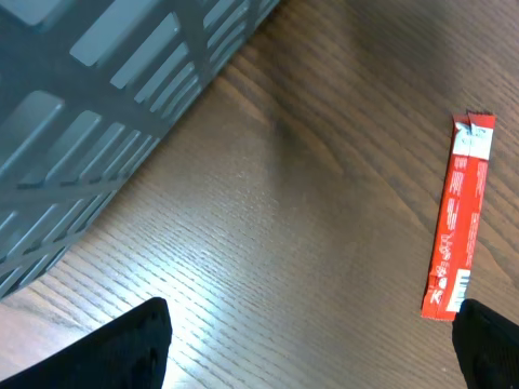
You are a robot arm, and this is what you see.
<question>Because of the white barcode strip near (462, 281), which side of the frame is the safe lane, left or right?</question>
<answer>left</answer>
<question>If you swept your eyes down from the top edge of the picture, which of the thin red packet near (474, 124) or the white barcode strip near (462, 281) would you come to first?</question>
<answer>the thin red packet</answer>
<question>If you covered the half of the photo that does show the white barcode strip near (462, 281), which half would stay visible, left or right?</question>
<answer>left</answer>
